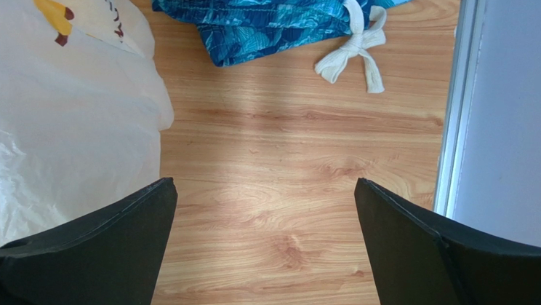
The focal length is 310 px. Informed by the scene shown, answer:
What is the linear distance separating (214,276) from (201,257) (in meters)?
0.026

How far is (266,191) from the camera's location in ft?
1.030

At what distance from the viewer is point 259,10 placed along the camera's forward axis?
0.827 feet

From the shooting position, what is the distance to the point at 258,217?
1.043 ft

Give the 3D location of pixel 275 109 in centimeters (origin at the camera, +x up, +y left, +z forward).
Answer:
(4.1, -0.5, 29.9)

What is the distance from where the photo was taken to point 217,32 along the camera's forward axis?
261mm

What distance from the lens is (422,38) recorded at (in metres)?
0.308

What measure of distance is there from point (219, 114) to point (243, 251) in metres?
0.142

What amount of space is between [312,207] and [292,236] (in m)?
0.036

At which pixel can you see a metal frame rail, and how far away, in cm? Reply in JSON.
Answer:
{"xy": [459, 92], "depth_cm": 34.3}

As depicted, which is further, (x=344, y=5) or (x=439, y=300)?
(x=344, y=5)

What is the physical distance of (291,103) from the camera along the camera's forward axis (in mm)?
300

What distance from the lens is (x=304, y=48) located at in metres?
0.292

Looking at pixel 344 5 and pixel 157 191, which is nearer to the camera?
pixel 157 191

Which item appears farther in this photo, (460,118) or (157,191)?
(460,118)

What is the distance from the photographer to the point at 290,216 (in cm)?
32.3

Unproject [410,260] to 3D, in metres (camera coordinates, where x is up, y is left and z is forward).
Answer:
(-0.032, -0.042, 0.094)

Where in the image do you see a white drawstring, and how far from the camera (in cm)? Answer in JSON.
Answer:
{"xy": [354, 52], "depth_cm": 28.1}

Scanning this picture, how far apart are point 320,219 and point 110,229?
0.864 feet
